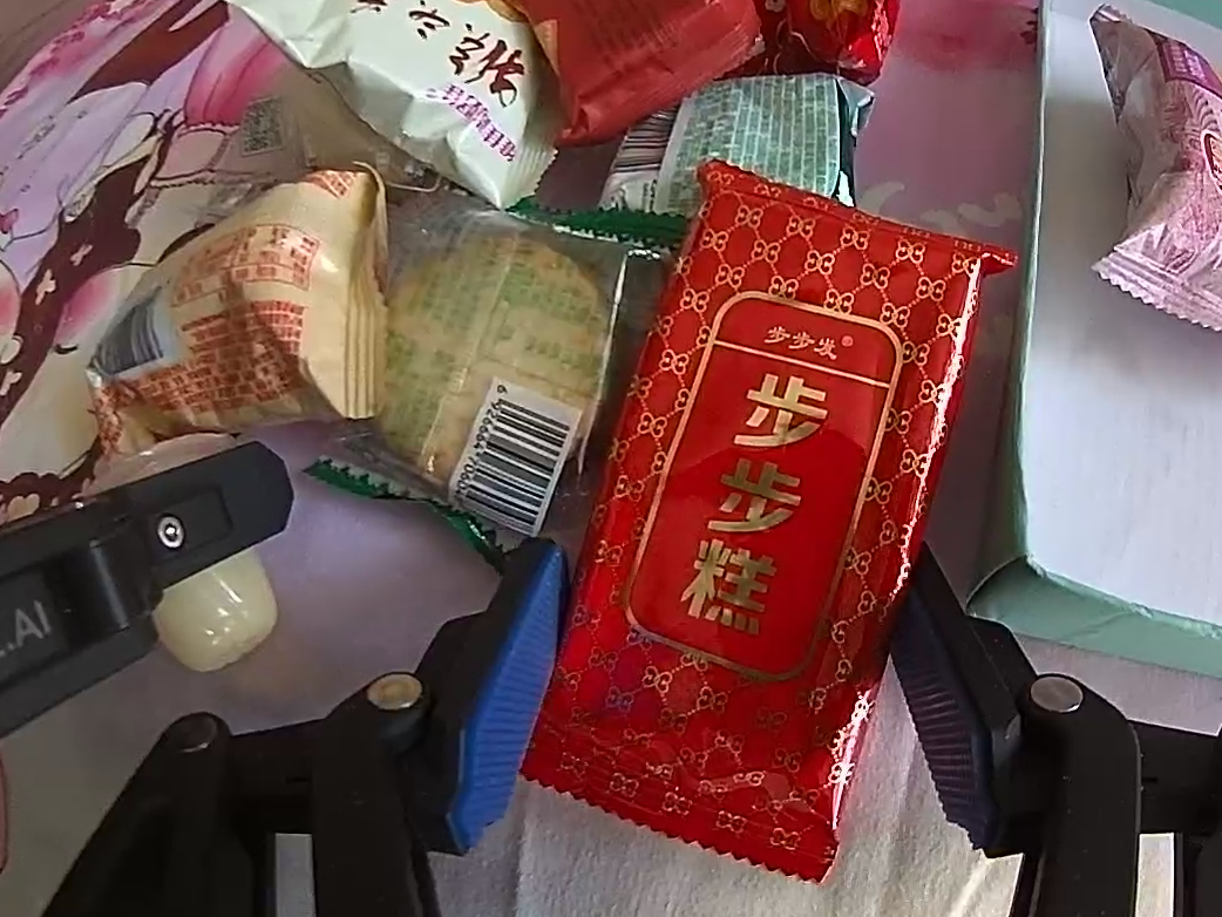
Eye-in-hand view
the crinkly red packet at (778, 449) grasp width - 5.0 cm.
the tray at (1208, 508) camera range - 12.5 cm.
